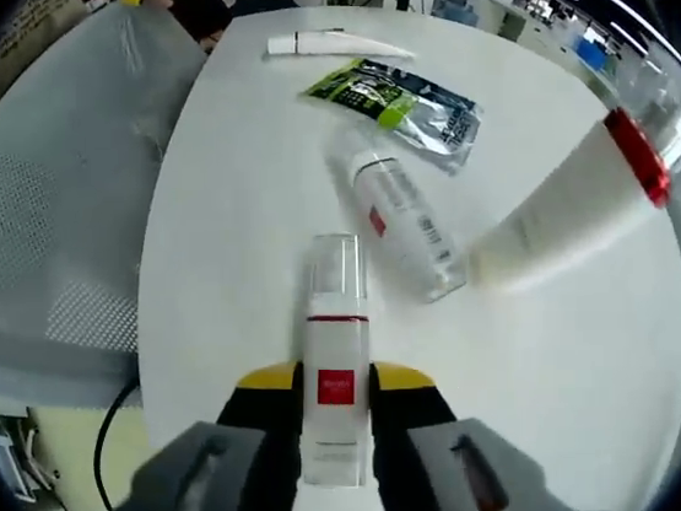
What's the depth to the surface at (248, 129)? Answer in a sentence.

The distance from the camera to the surface at (248, 129) is 18.5 cm.

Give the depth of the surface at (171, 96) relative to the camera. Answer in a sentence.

From the lens, the surface at (171, 96) is about 20.3 cm away.

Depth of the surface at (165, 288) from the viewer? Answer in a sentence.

The z-distance from the camera to the surface at (165, 288) is 13.4 cm.

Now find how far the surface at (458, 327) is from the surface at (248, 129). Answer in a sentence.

The distance of the surface at (248, 129) from the surface at (458, 327) is about 21.1 cm.

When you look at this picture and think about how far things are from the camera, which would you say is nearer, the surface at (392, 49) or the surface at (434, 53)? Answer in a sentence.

Of the surface at (434, 53) and the surface at (392, 49), the one nearer the lens is the surface at (392, 49).

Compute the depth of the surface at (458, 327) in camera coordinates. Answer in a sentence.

The picture puts the surface at (458, 327) at a depth of 13.5 cm.

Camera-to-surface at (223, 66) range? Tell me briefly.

The depth of the surface at (223, 66) is 23.4 cm.

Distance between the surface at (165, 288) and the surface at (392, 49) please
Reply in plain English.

Straight-line distance, the surface at (165, 288) to the surface at (392, 49): 33.6 cm.

